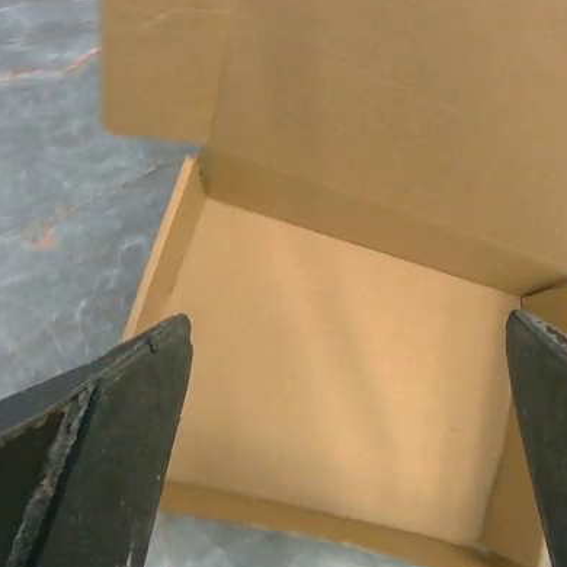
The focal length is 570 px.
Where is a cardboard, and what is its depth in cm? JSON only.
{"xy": [348, 417], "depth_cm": 37.8}
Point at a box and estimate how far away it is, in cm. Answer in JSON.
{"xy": [451, 106], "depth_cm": 27.7}
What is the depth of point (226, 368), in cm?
36.8
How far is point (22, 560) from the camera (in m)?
0.074
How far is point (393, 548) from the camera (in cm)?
31.8
